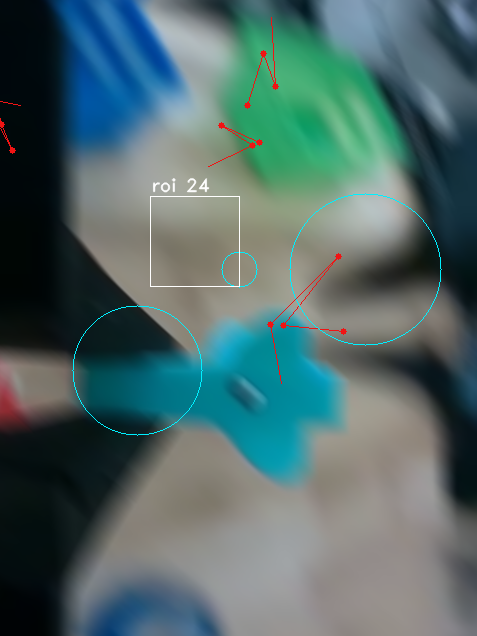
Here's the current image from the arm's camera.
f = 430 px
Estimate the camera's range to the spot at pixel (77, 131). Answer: 24.5 cm.
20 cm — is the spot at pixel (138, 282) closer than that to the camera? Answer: No.
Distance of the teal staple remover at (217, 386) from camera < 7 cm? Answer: No.
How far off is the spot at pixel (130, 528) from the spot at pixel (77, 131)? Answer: 21.3 cm.
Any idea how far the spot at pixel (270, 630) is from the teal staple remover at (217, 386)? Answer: 20.3 cm.
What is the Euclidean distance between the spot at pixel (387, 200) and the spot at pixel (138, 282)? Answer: 30.2 cm.
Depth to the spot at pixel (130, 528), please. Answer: 19.9 cm.
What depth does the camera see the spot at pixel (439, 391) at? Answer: 17.5 cm.
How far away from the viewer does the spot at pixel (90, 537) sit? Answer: 6.2 cm.
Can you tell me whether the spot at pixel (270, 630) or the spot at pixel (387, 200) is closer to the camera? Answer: The spot at pixel (270, 630).
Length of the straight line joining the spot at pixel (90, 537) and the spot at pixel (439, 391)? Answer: 15.4 cm.
